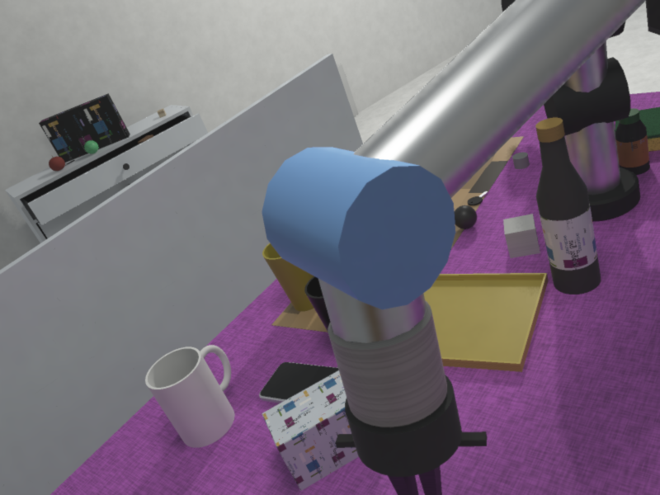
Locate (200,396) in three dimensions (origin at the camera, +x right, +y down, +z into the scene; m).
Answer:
(-0.162, 0.187, 0.769)

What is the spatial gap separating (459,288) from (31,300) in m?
0.760

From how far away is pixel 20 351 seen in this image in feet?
3.607

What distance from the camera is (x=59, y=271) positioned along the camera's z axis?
45.00 inches

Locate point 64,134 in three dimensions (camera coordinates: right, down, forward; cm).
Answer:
(-114.1, -48.4, 263.7)

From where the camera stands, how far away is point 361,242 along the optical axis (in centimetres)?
33.9

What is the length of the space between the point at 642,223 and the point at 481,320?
288mm

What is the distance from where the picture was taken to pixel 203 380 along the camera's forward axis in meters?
0.772

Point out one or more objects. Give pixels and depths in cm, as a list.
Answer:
- tray [486, 318]: 81.6 cm
- mug [192, 394]: 76.2 cm
- box [312, 431]: 65.7 cm
- bottle [633, 143]: 96.5 cm

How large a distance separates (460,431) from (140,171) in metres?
2.513

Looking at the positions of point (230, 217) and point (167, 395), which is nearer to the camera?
point (167, 395)

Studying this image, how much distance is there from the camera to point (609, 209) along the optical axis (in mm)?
902

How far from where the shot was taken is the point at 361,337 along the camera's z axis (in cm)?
38.9

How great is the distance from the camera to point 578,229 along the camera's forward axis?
0.752 metres

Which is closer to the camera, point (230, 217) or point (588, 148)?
point (588, 148)

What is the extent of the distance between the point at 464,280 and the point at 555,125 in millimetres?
281

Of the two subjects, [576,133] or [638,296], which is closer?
[638,296]

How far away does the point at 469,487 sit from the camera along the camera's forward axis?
61.5 cm
